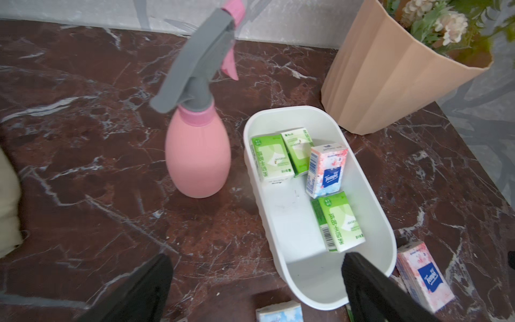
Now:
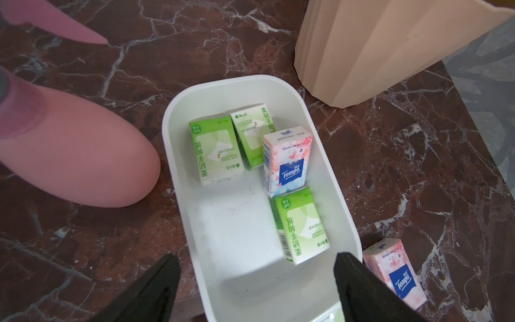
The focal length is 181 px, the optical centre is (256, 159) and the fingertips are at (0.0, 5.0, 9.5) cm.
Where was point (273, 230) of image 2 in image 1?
[315, 226]
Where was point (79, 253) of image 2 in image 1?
[169, 231]
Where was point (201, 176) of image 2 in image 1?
[263, 176]
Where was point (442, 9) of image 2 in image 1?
[434, 68]
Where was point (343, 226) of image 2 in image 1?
[377, 222]
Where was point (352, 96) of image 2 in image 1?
[370, 125]
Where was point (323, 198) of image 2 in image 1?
[358, 200]
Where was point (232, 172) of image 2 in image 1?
[285, 175]
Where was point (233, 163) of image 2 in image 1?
[286, 168]
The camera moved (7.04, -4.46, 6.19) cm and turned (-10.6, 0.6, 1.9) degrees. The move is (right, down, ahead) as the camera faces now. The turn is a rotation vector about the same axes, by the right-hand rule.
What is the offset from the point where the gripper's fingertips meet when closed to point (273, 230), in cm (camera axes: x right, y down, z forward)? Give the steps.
Match in image 1: (315, 226)
Lens distortion: small
With the camera's turn undone = (315, 226) rotated by (10.6, -0.6, -1.9) degrees = (312, 188)
Parallax in y = 188 - 230 = -42 px
Pixels from centre = 188 - 159 = 29 px
Depth = (focal length * move down - pixels from centre * move ahead) / parallax = (181 * (-4.46) - 29 * 6.19) / (-42) = (-807.26 - 179.51) / (-42) = -986.77 / (-42) = 23.5 cm
Right of the camera: about 2.2 cm
Down from the camera: about 8.6 cm
From the fingertips = (right, down, depth) - fingertips = (2.2, 8.6, 23.5) - (0.0, 5.0, 9.5) = (2.2, 3.6, 14.0) cm
Between the fingers? no
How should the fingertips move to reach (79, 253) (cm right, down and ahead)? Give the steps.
Match in image 1: (169, 231)
Lens distortion: small
With the camera's turn undone = (169, 231) rotated by (10.6, -0.6, -1.9) degrees = (173, 197)
Parallax in x = 173 - 79 = 94 px
Pixels from centre = 173 - 256 = -83 px
Depth = (focal length * move right - pixels from centre * move ahead) / parallax = (181 * 7.04 - (-83) * 6.19) / 94 = (1274.24 - (-513.77)) / 94 = 1788.01 / 94 = 19.0 cm
Right of the camera: about -18.7 cm
Down from the camera: about 9.3 cm
From the fingertips = (right, down, depth) - fingertips = (-18.7, 9.3, 19.0) - (0.0, 5.0, 9.5) = (-18.7, 4.3, 9.5) cm
Between the fingers? no
